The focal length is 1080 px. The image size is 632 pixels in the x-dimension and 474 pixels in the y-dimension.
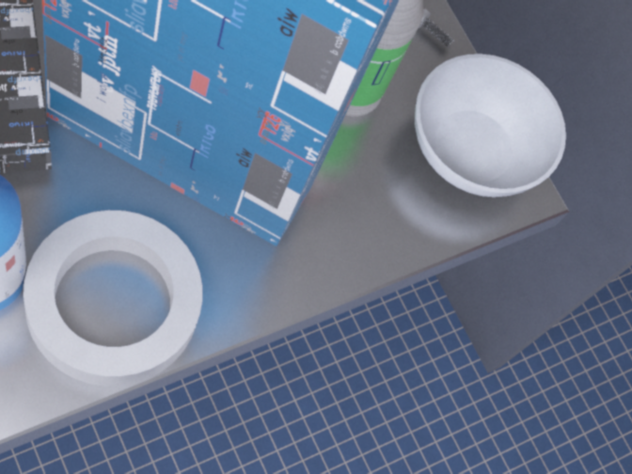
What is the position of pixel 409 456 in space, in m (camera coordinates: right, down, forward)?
(0.128, 0.300, 1.474)

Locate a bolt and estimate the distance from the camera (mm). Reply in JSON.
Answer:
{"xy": [435, 29], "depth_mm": 845}

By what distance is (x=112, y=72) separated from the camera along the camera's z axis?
66.3 centimetres

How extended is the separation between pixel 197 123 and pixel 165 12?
0.098 m

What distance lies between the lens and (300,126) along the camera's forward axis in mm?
612

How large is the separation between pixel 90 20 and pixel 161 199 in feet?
0.536

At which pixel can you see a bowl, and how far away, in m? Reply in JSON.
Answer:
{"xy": [489, 125], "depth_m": 0.828}

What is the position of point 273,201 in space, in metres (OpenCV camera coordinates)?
(-0.028, -0.023, 0.703)

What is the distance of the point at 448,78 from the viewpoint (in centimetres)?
80.9

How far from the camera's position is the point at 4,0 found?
75.7 cm

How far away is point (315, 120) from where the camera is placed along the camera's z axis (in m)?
0.600

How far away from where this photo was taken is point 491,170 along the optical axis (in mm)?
812

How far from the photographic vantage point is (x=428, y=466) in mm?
1474

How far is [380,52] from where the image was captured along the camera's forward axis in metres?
0.731

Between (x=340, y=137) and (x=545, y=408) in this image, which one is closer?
(x=340, y=137)

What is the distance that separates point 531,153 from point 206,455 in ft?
2.503

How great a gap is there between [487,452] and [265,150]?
3.135ft
